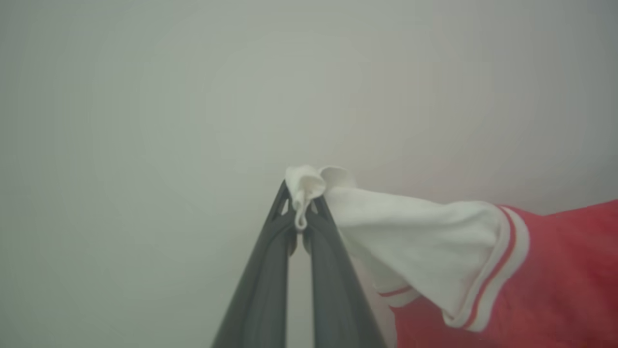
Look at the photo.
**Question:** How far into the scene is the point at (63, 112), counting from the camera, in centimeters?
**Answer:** about 27.5 centimeters

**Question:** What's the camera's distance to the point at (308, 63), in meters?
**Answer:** about 0.307 meters

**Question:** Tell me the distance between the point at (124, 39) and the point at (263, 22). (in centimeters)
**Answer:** about 17.0 centimeters

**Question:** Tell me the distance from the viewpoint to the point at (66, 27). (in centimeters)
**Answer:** about 26.5 centimeters

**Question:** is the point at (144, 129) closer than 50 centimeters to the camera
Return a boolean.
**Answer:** true

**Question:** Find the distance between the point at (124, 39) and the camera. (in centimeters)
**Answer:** about 27.6 centimeters

